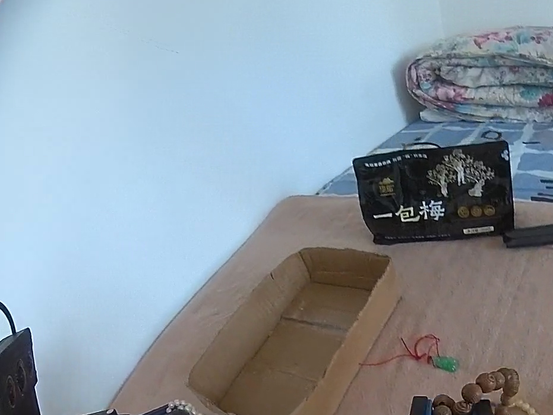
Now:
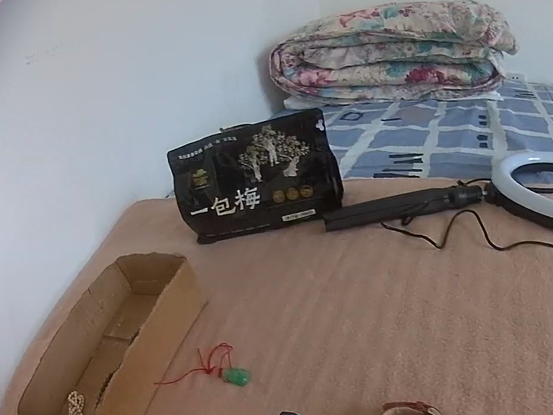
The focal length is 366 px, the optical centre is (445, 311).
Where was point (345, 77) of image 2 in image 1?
[482, 96]
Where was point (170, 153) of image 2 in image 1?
[356, 160]
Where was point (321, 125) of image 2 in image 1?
[505, 155]
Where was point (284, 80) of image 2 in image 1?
[421, 93]
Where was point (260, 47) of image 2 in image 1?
[394, 59]
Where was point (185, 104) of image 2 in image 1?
[332, 109]
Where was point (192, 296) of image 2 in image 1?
[393, 292]
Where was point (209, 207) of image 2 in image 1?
[393, 213]
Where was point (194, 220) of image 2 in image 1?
[374, 222]
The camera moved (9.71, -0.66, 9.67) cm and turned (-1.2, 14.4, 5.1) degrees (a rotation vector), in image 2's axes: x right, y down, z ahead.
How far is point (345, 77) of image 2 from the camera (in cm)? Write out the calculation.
Same point in image 1: (482, 96)
Lens distortion: too large to triangulate
Depth ≈ 91.1 cm
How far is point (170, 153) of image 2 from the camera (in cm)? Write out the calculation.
Same point in image 1: (356, 160)
Lens distortion: too large to triangulate
Depth ≈ 35.6 cm
